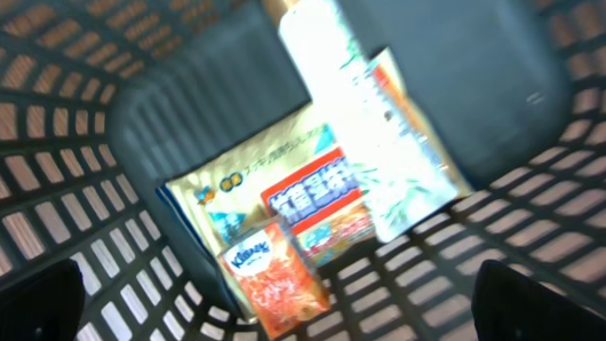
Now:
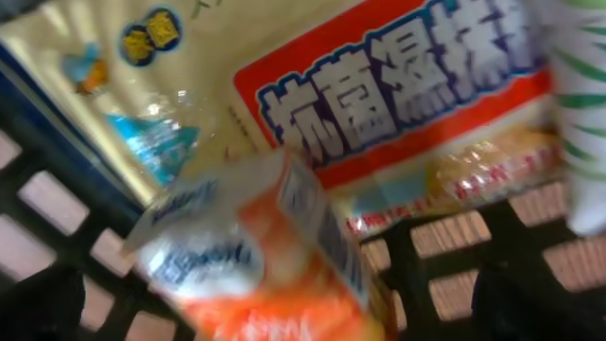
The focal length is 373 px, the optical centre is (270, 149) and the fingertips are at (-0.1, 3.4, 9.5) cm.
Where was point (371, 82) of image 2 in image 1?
[305, 193]
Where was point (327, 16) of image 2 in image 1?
[290, 173]
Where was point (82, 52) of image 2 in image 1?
[203, 188]
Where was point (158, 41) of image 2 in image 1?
[234, 183]
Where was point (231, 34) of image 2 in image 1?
[260, 180]
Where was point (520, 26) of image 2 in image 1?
[349, 175]
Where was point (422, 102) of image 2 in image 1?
[323, 199]
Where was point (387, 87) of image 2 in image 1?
[311, 194]
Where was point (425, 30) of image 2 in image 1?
[320, 176]
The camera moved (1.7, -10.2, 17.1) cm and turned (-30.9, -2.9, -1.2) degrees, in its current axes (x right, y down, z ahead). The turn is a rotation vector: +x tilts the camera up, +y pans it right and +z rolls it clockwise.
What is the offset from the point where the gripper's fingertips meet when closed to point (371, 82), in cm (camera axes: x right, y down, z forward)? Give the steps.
In image 1: (305, 193)
Lens distortion: small
Without the rotation = (305, 193) rotated by (30.9, 2.9, 1.2) degrees = (330, -18)
Disparity in y = -18 - 82 = -100 px
Pixels from centre = -18 - 149 = -167 px
Depth = (focal length * move down - pixels from centre * move ahead) / disparity = (373 * (-10.2) - (-167) * 17.1) / (-100) = (-3804.6 - (-2855.7)) / (-100) = -948.9 / (-100) = 9.5 cm
Right of the camera = (x - centre x) * depth / focal length = (371 - 270) * 9.5 / 373 = 2.6 cm
Down from the camera = (y - centre y) * depth / focal length = (82 - 149) * 9.5 / 373 = -1.7 cm
Offset = (right, down, depth) - fingertips = (2.6, -1.7, 9.5) - (-0.1, 3.4, 9.5) = (2.7, -5.1, 0.0) cm
Between the fingers? no
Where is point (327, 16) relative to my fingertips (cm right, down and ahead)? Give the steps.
In image 1: (290, 173)
Lens distortion: small
Without the rotation = (290, 173) rotated by (30.9, 2.9, 1.2) degrees = (315, -43)
Disparity in y = -43 - 16 = -59 px
Pixels from centre = -43 - 149 = -192 px
Depth = (focal length * move down - pixels from centre * move ahead) / disparity = (373 * (-10.2) - (-192) * 17.1) / (-59) = (-3804.6 - (-3283.2)) / (-59) = -521.4 / (-59) = 8.8 cm
Right of the camera = (x - centre x) * depth / focal length = (327 - 270) * 8.8 / 373 = 1.3 cm
Down from the camera = (y - centre y) * depth / focal length = (16 - 149) * 8.8 / 373 = -3.1 cm
Offset = (right, down, depth) - fingertips = (1.3, -3.1, 8.8) - (-0.1, 3.4, 9.5) = (1.4, -6.5, -0.7) cm
Between the fingers? no
